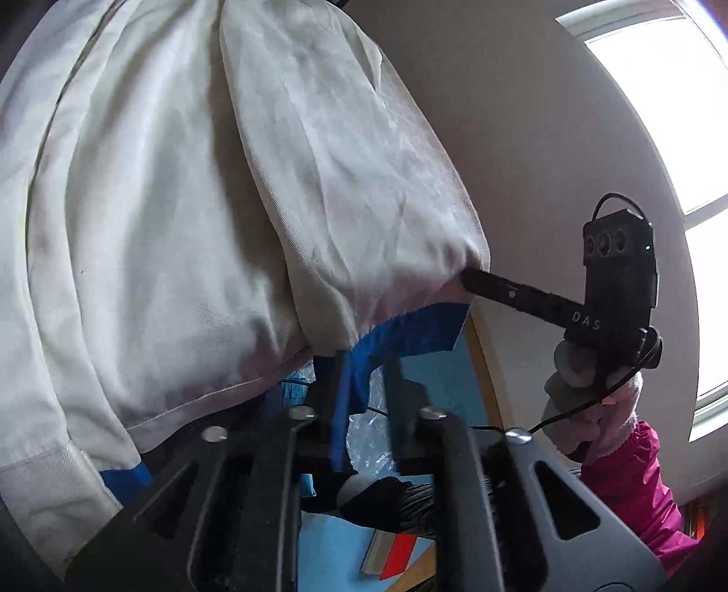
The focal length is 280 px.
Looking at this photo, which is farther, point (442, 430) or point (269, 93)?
point (269, 93)

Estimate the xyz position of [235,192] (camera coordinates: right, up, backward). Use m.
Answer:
(-0.071, 0.052, -0.136)

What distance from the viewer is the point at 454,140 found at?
0.900 meters

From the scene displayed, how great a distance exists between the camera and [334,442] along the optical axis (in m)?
0.068

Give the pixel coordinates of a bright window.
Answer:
[673, 136]

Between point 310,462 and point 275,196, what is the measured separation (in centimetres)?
12.3

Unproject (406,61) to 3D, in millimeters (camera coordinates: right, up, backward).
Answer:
(180, 970, -897)

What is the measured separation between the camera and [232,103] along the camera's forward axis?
0.458 feet

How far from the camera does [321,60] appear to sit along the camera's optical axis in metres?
0.230

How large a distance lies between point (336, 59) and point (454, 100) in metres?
0.821

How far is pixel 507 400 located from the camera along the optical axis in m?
1.054

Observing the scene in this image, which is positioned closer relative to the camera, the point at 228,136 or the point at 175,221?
the point at 175,221

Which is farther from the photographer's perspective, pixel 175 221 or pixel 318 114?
pixel 318 114

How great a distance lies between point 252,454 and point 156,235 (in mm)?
101

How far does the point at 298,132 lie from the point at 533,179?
89.0 cm

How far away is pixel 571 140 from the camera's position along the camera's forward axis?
62.7cm

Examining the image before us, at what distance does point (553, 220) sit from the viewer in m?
0.757

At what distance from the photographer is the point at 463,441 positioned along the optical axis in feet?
0.207
